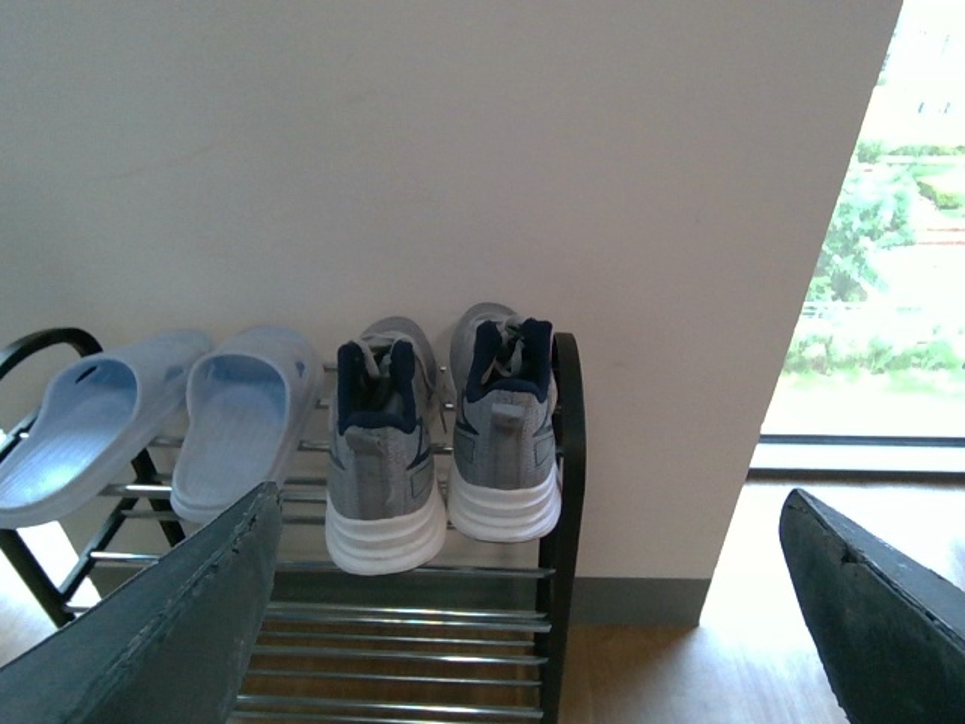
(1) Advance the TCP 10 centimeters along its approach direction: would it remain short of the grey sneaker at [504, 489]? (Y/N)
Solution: Y
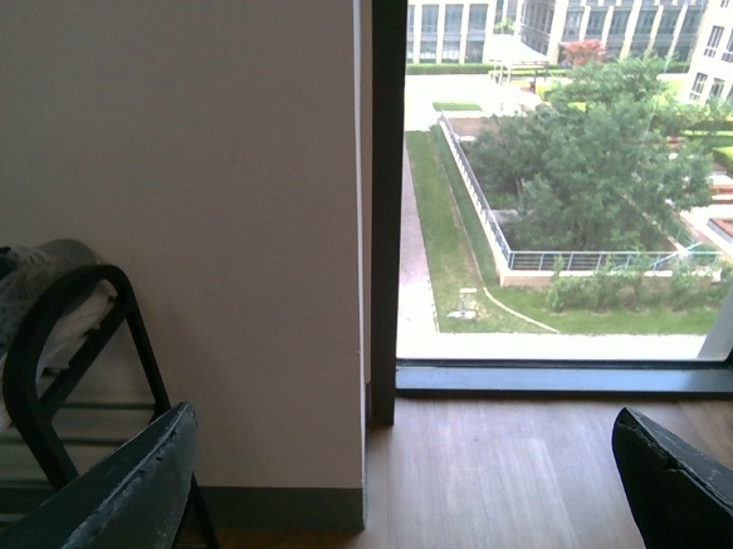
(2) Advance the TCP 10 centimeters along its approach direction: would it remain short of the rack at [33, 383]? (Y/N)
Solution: Y
